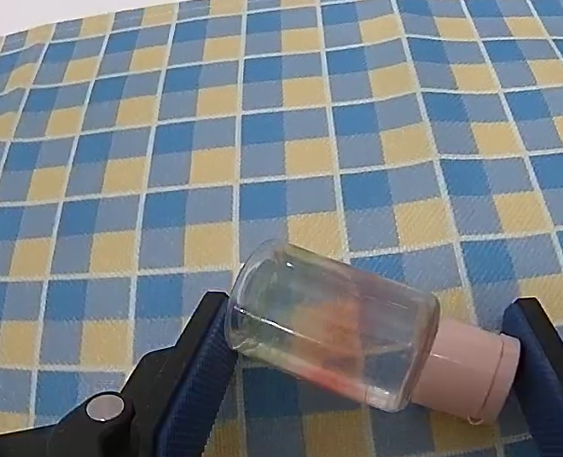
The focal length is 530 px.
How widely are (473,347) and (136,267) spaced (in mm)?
93

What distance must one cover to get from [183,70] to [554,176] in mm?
132

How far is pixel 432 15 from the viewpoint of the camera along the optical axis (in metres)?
0.184

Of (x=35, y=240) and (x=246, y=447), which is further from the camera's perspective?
(x=35, y=240)

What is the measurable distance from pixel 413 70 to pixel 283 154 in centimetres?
5.5

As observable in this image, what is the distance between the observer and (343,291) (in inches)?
4.04

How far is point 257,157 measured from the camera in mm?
159

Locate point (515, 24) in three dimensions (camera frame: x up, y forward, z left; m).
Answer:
(0.078, 0.177, -0.089)

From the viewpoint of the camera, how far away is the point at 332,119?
16.3 cm

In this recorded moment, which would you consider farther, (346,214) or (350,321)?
(346,214)

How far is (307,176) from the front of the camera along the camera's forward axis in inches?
6.02

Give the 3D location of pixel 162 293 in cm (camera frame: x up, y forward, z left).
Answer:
(-1.8, 14.0, 3.3)

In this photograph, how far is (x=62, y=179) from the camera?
165 mm

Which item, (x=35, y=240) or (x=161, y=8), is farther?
(x=161, y=8)

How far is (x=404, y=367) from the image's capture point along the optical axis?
3.71 inches

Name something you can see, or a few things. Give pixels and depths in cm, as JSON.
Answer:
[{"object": "checked tabletop", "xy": [449, 111], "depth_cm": 15.9}]

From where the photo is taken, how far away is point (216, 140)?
6.49 inches

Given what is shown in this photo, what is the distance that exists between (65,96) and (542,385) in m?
0.183
